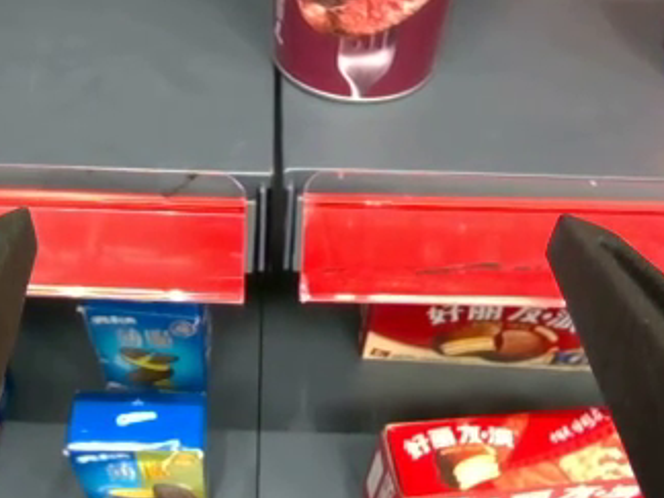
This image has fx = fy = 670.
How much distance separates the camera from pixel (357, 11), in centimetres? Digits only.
23.0

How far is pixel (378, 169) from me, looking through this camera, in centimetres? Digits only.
24.0

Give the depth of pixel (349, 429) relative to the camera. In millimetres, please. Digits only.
585

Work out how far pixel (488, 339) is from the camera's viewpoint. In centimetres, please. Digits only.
61.3

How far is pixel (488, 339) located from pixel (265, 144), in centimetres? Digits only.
41.8

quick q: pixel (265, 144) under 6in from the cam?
No.

